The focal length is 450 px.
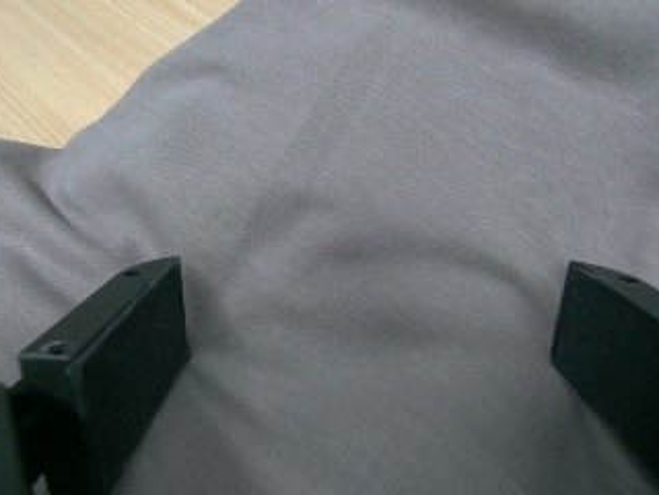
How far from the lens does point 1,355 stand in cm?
9.7

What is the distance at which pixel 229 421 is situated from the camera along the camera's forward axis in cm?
9.7

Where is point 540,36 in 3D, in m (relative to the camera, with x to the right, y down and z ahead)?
(0.075, -0.076, 0.160)

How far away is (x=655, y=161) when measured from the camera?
5.51 inches

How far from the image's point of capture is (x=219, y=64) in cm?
15.4

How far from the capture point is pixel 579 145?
14.4cm

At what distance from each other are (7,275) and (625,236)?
16.2cm

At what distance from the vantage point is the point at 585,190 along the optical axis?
5.26 inches

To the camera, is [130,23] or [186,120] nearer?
[186,120]

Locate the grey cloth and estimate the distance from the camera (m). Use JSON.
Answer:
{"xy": [384, 186], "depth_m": 0.130}

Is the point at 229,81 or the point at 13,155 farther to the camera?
the point at 229,81

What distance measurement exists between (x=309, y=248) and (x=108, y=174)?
0.06m

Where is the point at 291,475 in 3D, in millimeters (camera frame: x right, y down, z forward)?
(-8, 47, 92)

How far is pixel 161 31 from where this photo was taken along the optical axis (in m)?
0.16

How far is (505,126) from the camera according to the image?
0.15 m

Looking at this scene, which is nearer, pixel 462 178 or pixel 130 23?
pixel 462 178

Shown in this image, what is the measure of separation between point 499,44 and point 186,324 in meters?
0.14

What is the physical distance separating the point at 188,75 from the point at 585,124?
0.438 ft
